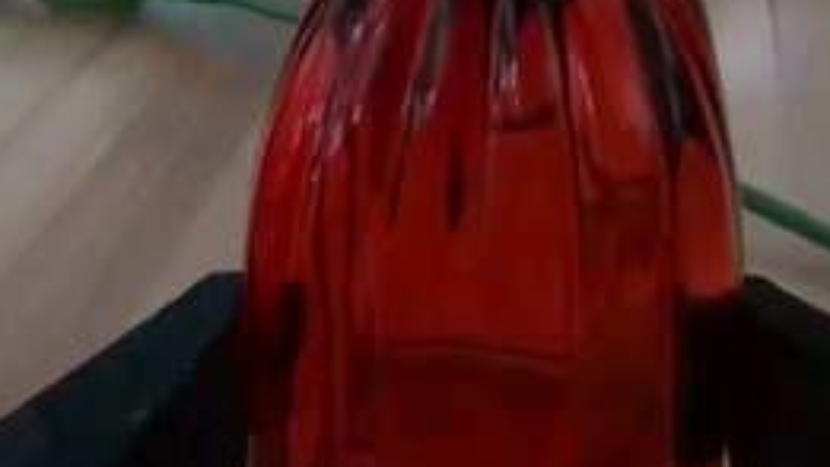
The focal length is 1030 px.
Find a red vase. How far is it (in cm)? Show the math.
Position in the image: (481, 211)
Edges: (267, 128), (731, 145)
Size in pixels = √((731 - 267)² + (145 - 128)²) = 464 px
Actual size ≈ 4.5 cm
Distance from the camera = focal length × actual size / size in pixels = 1030 × 4.5 / 464 = 10.0 cm
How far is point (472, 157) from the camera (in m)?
0.09
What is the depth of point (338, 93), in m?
0.10
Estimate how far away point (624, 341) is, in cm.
9.5
